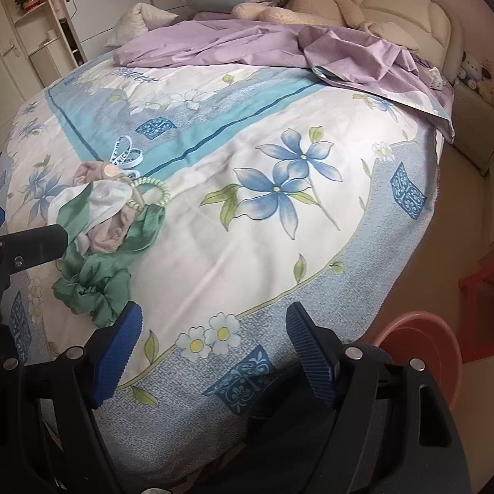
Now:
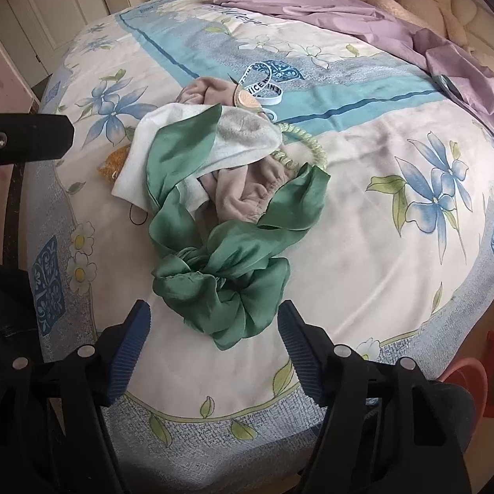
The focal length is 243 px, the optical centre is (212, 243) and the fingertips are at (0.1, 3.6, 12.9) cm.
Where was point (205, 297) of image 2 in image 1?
[74, 295]
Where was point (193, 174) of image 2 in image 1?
[82, 231]
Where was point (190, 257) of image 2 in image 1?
[75, 278]
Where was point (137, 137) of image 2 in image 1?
[49, 215]
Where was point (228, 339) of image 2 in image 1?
[99, 320]
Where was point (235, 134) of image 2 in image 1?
[99, 201]
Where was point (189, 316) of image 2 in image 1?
[71, 306]
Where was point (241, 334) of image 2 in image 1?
[108, 317]
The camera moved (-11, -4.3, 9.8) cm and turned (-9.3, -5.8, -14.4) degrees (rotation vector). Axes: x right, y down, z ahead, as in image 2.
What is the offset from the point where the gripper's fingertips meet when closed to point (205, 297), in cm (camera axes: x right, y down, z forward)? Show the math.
Same point in image 1: (74, 295)
Lens distortion: too large to triangulate
Estimated depth ≈ 11.7 cm
Right of the camera = (x - centre x) · depth / focal length = (205 - 212) · 11.7 / 243 = -0.3 cm
Down from the camera = (y - centre y) · depth / focal length = (297 - 243) · 11.7 / 243 = 2.6 cm
Offset = (right, down, depth) - fingertips = (-0.3, 2.6, 11.7) - (0.1, 3.6, 12.9) = (-0.4, -1.0, -1.2) cm
Between the fingers? maybe
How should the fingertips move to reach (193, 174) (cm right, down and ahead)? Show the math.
Same point in image 1: (82, 231)
Lens distortion: too large to triangulate
Estimated depth ≈ 18.9 cm
Right of the camera ≈ -1.6 cm
Down from the camera ≈ -5.5 cm
Offset = (right, down, depth) - fingertips = (-1.6, -5.5, 18.9) - (0.1, 3.6, 12.9) = (-1.7, -9.1, 6.0) cm
Between the fingers? no
